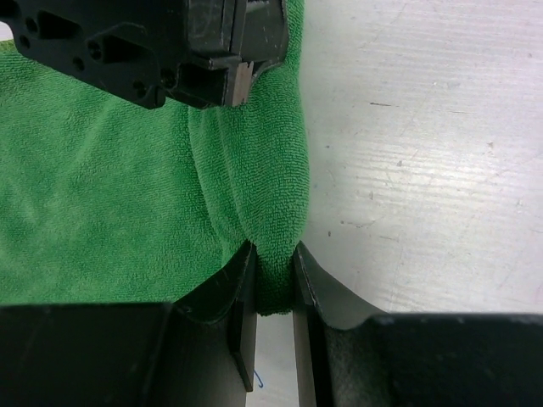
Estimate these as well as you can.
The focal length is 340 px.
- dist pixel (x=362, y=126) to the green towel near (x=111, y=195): 13.4 centimeters
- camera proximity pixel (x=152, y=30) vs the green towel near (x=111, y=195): Pixel (x=152, y=30)
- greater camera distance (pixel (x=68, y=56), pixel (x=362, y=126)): Pixel (x=362, y=126)
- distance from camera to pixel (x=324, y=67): 16.5 centimeters
